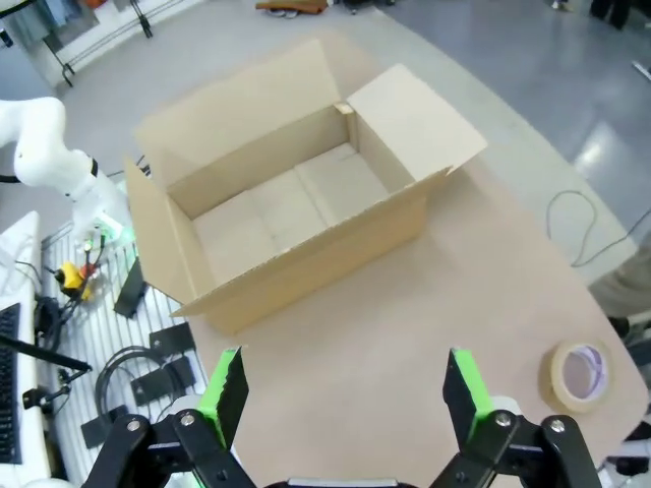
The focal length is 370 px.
How far is the spot at (300, 407) located from the spot at (183, 260)?
a) 0.27 m
b) 0.13 m
=> a
Depth-wise, the spot at (300, 407) or the spot at (645, 211): which comes first?
a) the spot at (645, 211)
b) the spot at (300, 407)
=> b
How far is the spot at (100, 92) from me, looking through this camera?
a) 1.87 m
b) 2.66 m
c) 3.80 m
d) 1.31 m
=> b
Depth-wise, how much farther is the spot at (567, 224) than the spot at (27, 346)?
a) 0.55 m
b) 0.98 m
=> b
The spot at (183, 260) or the spot at (489, 124), farther from camera?
a) the spot at (489, 124)
b) the spot at (183, 260)
=> a
